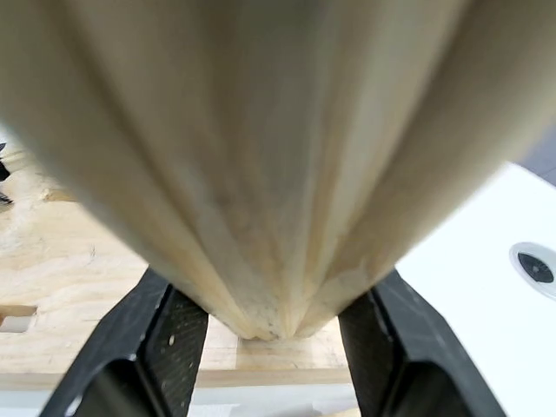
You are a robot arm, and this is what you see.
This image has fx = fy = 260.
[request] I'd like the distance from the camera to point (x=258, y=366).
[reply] 10.0cm
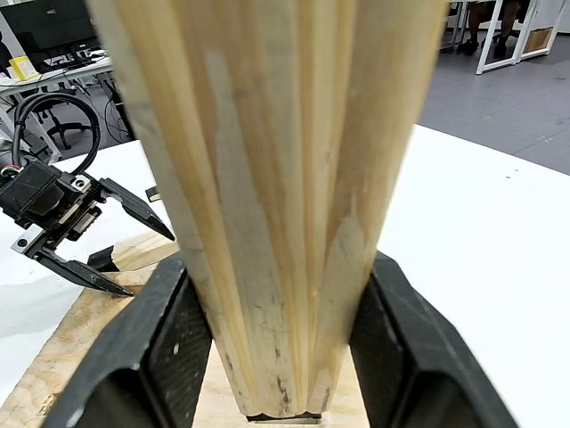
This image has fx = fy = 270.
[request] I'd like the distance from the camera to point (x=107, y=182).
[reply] 25.3cm
